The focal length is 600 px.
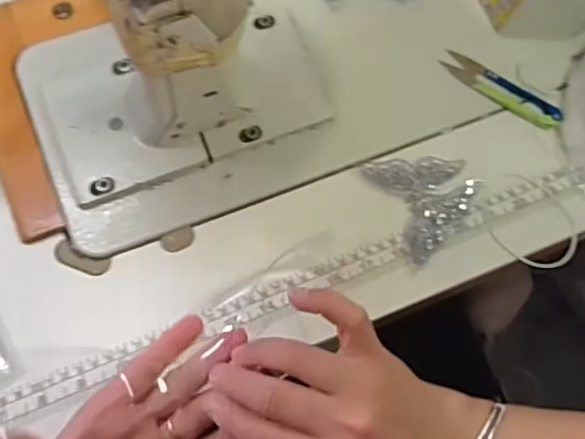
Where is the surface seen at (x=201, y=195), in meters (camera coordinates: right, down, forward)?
(-0.067, -0.018, 0.448)

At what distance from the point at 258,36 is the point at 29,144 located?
0.19m

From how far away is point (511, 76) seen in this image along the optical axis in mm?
487

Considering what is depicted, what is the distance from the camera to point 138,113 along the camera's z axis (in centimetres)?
44.9

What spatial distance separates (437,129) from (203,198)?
0.625 feet

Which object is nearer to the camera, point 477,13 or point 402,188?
point 402,188

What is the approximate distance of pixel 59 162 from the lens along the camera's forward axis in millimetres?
444

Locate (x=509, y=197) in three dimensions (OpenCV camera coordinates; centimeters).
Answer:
(16.4, -1.7, 45.0)

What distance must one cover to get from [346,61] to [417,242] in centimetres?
15.7

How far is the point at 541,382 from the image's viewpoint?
1.10 metres

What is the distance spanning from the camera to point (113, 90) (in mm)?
448

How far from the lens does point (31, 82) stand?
0.46 meters

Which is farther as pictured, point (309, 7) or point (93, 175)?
point (309, 7)

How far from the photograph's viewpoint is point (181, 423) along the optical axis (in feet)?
1.13

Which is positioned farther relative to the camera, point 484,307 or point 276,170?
point 484,307

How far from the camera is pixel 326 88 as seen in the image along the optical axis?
0.47 m

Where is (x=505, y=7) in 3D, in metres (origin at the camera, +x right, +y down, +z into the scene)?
(0.167, -0.167, 0.468)

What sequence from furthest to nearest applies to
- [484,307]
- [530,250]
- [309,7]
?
[484,307] > [309,7] > [530,250]

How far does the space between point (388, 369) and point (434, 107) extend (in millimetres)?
240

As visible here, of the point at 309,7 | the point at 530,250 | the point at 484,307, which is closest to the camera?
the point at 530,250

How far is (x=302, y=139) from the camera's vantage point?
461 mm

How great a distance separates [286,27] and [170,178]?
15.2 cm

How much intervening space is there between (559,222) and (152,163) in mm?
302
